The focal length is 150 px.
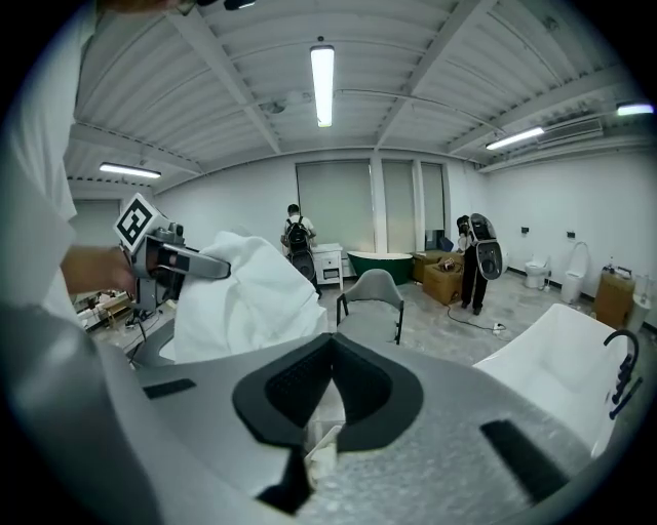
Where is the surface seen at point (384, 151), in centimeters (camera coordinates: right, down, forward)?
(115.1, -225.7, 280.8)

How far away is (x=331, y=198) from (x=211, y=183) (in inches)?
111.49

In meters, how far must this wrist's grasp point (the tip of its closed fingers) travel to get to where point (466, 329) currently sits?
2.126

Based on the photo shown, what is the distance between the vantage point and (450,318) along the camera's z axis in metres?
1.595

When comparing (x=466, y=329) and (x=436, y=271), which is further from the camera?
(x=436, y=271)

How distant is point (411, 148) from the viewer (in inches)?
100.94

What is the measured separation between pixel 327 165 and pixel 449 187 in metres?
2.816

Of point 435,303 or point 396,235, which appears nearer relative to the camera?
point 435,303

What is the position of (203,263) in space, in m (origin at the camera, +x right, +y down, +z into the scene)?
(-0.167, 0.007, 0.172)

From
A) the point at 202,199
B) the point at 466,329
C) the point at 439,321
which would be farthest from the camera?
the point at 202,199

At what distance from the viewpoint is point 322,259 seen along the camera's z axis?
271.9cm

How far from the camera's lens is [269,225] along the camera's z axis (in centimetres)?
312.7

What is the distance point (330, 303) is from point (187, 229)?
3.926m

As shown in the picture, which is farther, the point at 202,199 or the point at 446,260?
the point at 202,199

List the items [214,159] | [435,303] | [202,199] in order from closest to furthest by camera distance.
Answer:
[435,303] < [214,159] < [202,199]

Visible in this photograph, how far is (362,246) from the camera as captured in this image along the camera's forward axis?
10.983 ft

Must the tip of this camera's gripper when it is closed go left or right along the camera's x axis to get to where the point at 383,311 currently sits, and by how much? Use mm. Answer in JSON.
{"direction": "right", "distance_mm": 742}

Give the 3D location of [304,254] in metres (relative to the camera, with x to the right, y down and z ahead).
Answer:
(-0.371, -0.042, 2.223)

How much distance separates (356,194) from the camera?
10.286 feet

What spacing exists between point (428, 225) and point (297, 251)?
120.09 inches

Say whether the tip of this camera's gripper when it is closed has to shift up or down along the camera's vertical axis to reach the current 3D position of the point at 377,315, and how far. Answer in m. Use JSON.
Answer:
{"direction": "down", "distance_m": 0.442}

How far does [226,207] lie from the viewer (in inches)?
118.82

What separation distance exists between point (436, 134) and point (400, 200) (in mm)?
1555

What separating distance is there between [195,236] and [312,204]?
3.003 m

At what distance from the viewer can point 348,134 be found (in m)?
2.470

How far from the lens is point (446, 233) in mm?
3223

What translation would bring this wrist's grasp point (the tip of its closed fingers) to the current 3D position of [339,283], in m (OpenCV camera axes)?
(0.197, 0.477, 3.033)
